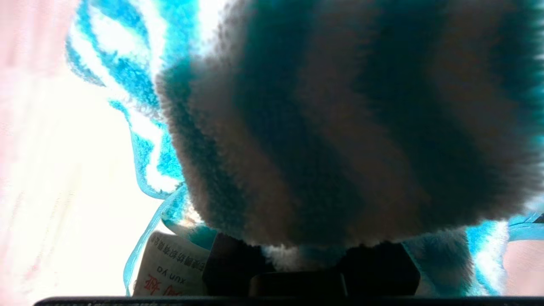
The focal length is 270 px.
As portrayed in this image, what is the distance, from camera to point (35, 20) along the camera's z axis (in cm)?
13.1

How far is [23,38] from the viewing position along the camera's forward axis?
5.21 inches

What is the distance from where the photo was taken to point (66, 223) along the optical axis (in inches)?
6.05

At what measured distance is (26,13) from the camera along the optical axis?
131 mm

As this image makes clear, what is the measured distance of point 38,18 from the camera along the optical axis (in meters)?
0.13
